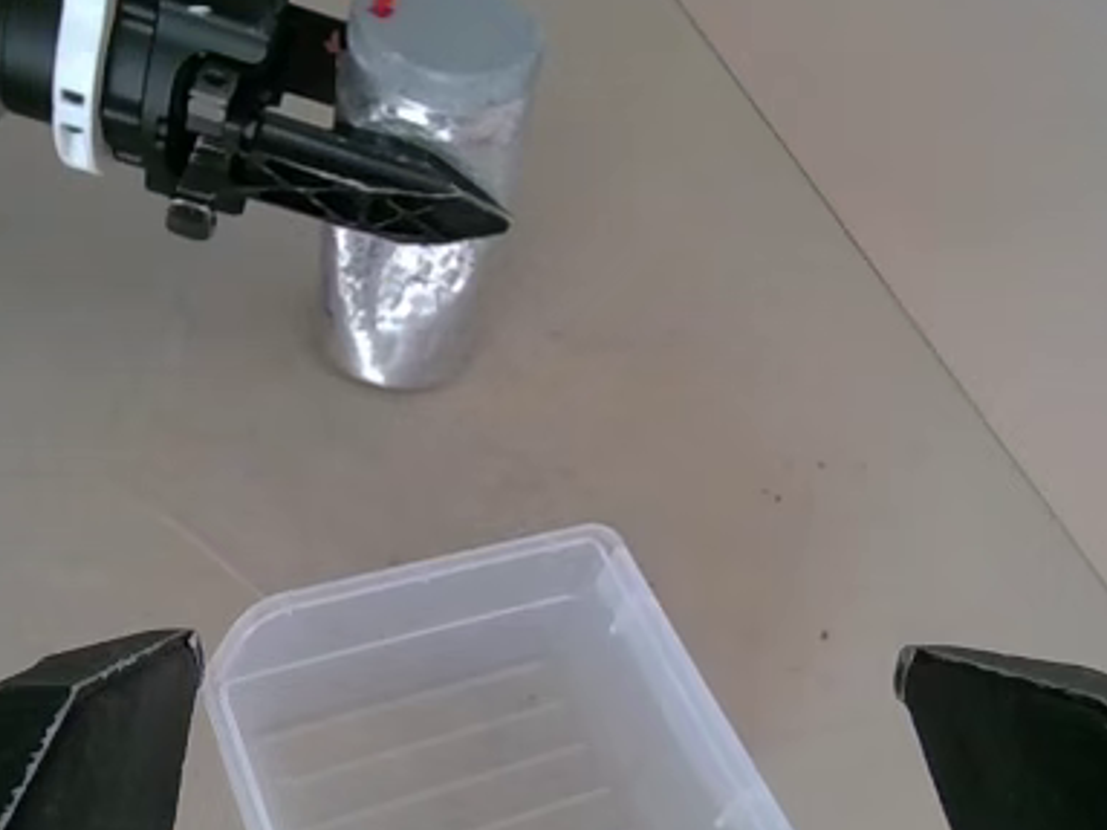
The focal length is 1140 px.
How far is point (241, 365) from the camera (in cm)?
36.3
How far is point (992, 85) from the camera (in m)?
0.578
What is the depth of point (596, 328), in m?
0.406
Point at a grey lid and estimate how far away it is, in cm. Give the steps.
Position in the image: (449, 41)
Opposite edges: (350, 16), (535, 63)
Span in the image = √((535 - 350)² + (63 - 16)²) = 191 px
True span ≈ 4.8 cm
Distance from the camera = focal length × true span / span in the image = 1140 × 4.8 / 191 = 28.6 cm
